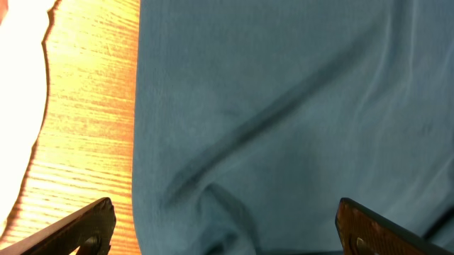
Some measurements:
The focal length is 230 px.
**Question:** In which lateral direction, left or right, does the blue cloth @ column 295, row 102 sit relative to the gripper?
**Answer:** right

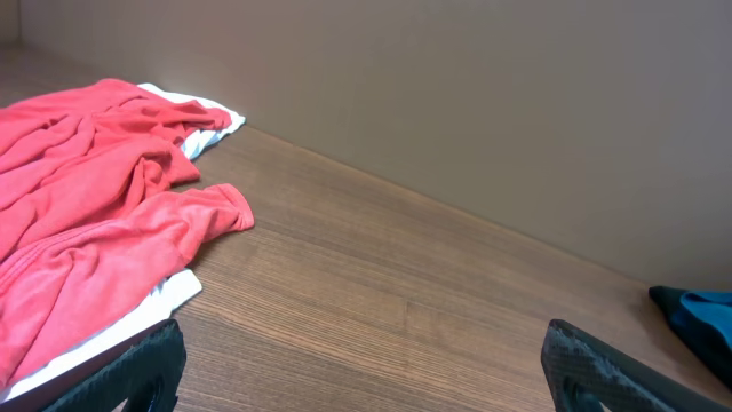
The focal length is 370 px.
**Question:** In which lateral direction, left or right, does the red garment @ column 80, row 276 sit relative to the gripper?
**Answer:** left

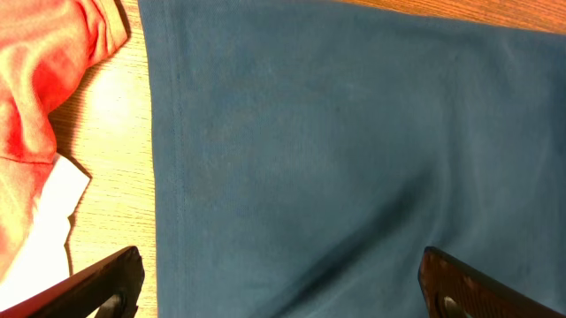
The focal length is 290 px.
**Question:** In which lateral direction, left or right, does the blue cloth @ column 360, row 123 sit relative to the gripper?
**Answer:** right

